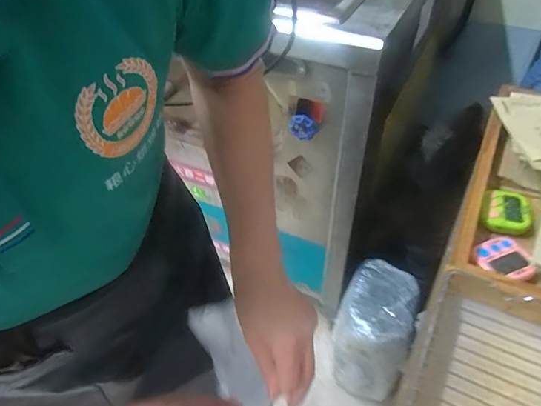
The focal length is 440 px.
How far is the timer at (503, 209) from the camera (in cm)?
58.3
